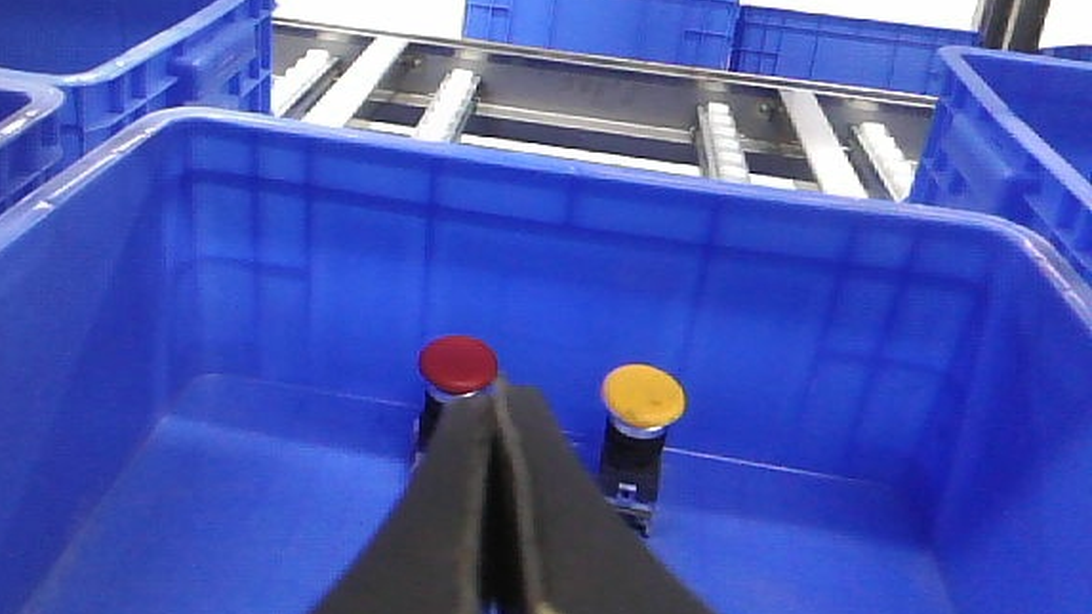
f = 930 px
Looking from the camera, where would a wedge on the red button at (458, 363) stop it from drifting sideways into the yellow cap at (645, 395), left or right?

right

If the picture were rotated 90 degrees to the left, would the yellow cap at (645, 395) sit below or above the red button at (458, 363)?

above

